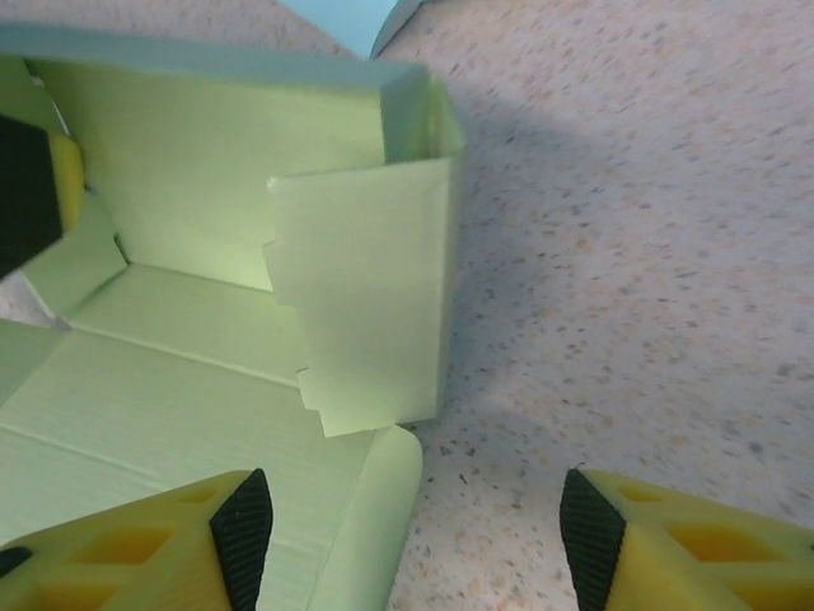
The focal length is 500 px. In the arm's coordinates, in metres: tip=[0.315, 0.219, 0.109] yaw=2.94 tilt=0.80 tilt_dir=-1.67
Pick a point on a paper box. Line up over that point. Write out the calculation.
Paper box: at (249, 276)
Going straight down, the gripper lands at: (445, 489)
Gap right in the image ≈ -0.080 m
Gap up in the image ≈ 0.087 m
Image right, in the arm's axes = (cos(yaw), sin(yaw)) = (cos(2.94), sin(2.94)) = (-0.980, 0.200)
Image up, in the arm's axes = (-sin(yaw), cos(yaw)) = (-0.200, -0.980)
Move = gap right · image right + gap up · image up = -0.080 · (-0.980, 0.200) + 0.087 · (-0.200, -0.980) = (0.061, -0.101) m
Target = tip + move = (0.315, 0.219) + (0.061, -0.101) = (0.376, 0.118) m
Length of the move = √(0.061² + (-0.101)²) = 0.118 m
Lined up before the move (within 0.02 m)? 0.118 ≥ 0.02, so no
